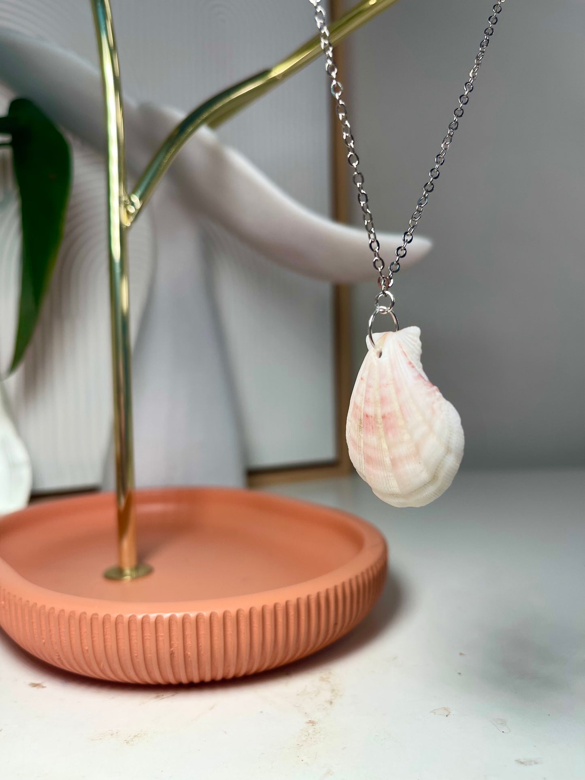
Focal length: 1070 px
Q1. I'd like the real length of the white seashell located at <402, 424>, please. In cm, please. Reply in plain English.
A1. Lengthwise, the white seashell located at <402, 424> comes in at around 3.3 centimetres.

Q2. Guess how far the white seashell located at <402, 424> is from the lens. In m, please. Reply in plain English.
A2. The distance from the camera to the white seashell located at <402, 424> is 0.199 metres.

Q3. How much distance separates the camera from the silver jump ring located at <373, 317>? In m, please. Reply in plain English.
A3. The range from the camera to the silver jump ring located at <373, 317> is 0.204 metres.

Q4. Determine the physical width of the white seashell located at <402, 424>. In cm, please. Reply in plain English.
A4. The white seashell located at <402, 424> has a width of 2.1 centimetres.

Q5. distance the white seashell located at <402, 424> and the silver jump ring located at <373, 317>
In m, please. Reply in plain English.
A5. The distance separating the white seashell located at <402, 424> and the silver jump ring located at <373, 317> is roughly 0.021 metres.

